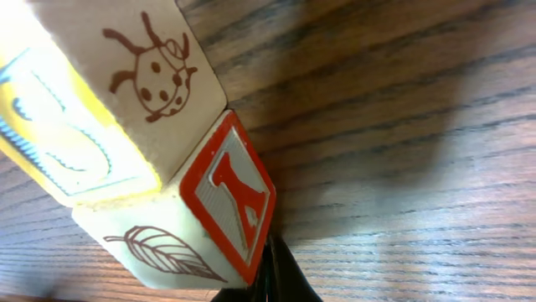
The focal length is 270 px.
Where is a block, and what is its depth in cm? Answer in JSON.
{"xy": [182, 234], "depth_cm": 5.2}
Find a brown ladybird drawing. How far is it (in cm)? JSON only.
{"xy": [161, 75], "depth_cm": 5.0}
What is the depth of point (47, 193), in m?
0.117
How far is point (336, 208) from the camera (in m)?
0.081
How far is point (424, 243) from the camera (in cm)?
8.1
